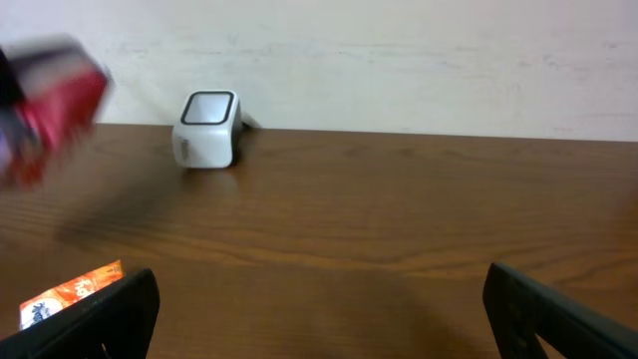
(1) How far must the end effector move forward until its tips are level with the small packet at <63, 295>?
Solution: Roughly 123 millimetres.
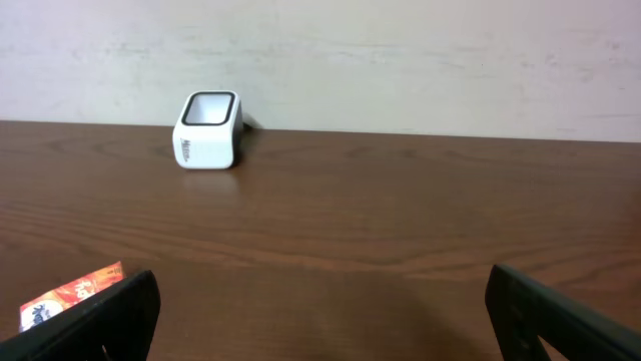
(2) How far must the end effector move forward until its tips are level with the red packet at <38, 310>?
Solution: Roughly 108 millimetres.
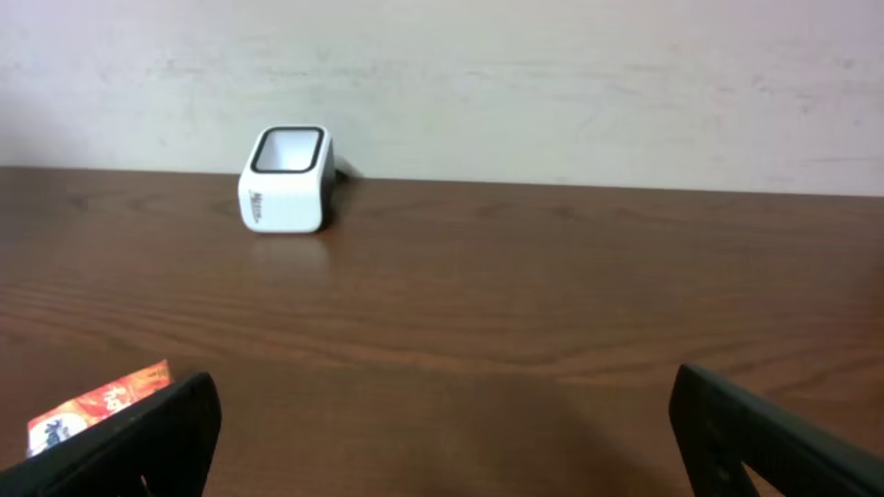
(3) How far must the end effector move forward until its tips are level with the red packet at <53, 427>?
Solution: Roughly 112 millimetres.
